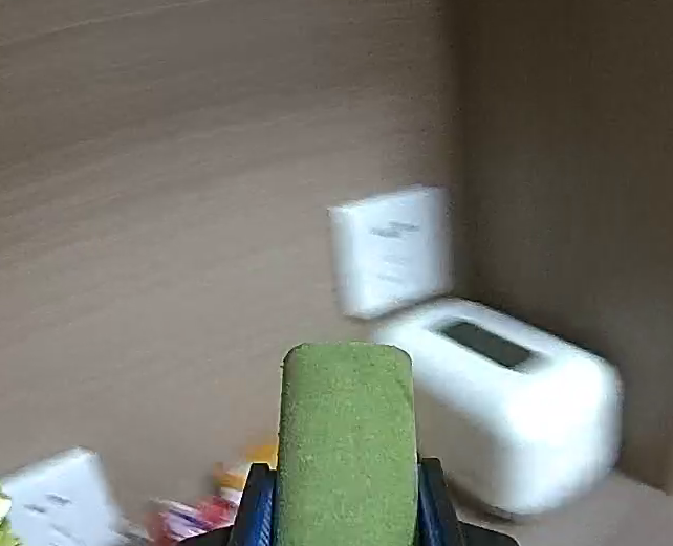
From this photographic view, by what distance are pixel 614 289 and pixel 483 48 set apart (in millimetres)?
190

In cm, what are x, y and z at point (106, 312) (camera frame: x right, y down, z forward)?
(-14.6, 2.3, 38.9)

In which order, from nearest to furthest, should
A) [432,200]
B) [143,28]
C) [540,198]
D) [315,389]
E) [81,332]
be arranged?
[315,389], [143,28], [81,332], [540,198], [432,200]

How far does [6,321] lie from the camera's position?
355 millimetres

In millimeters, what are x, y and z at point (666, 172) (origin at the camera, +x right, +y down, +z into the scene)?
(189, -61, 333)

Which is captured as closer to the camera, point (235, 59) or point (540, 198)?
point (235, 59)

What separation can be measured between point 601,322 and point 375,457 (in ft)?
1.172

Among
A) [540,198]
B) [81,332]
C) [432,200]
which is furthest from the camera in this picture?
[432,200]

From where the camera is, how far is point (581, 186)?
394mm

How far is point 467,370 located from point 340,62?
22.4cm

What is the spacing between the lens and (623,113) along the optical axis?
0.346 metres

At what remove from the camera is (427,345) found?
1.457ft

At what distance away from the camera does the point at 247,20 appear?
38.4cm

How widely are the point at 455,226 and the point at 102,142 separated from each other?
11.19 inches

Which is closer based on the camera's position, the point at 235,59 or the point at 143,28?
the point at 143,28

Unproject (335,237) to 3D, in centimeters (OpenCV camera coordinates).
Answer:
(0.0, -2.6, 46.3)

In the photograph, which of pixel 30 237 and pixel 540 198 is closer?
pixel 30 237

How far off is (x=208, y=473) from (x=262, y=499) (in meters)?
0.393

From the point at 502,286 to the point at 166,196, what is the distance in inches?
10.32

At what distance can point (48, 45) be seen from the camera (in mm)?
325

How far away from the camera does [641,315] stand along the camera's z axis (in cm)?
37.9

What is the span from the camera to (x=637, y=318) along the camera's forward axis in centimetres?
38.2

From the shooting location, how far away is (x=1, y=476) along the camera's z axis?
14.81 inches
